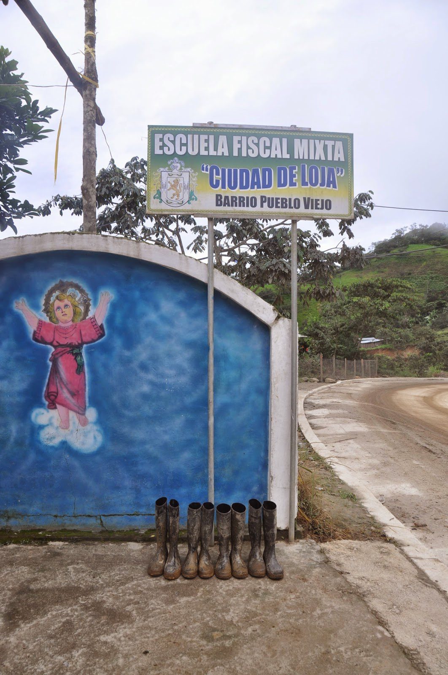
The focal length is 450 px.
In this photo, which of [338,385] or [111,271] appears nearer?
[111,271]

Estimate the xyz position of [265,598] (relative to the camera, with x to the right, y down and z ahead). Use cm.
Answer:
(29, 181, 311)

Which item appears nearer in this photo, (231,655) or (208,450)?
(231,655)

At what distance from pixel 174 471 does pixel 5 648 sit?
1.77 metres

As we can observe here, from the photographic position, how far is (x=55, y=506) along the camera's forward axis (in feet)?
13.3

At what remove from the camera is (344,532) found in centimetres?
429

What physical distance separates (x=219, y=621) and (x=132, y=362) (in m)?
2.15

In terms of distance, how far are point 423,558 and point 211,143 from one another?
4.01 meters

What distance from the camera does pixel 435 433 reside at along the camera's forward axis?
10109 millimetres

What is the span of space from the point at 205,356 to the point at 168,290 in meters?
0.69

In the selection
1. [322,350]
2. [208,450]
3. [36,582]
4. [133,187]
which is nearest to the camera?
[36,582]

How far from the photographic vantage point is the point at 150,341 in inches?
160

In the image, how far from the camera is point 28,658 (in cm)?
250

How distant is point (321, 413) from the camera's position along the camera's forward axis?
41.6 ft

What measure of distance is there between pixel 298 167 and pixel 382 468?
16.3ft

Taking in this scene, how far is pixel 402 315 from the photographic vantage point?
4316cm

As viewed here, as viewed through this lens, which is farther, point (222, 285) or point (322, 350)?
point (322, 350)

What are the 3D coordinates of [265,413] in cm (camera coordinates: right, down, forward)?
(38, 69, 408)

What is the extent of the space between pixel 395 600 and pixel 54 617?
2.30m

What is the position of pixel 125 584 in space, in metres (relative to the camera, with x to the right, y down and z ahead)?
(-0.72, 1.79, 3.25)

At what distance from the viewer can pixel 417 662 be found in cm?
251

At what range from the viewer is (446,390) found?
20.5m

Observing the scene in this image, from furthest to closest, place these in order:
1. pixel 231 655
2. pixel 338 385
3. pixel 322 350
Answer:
pixel 322 350, pixel 338 385, pixel 231 655
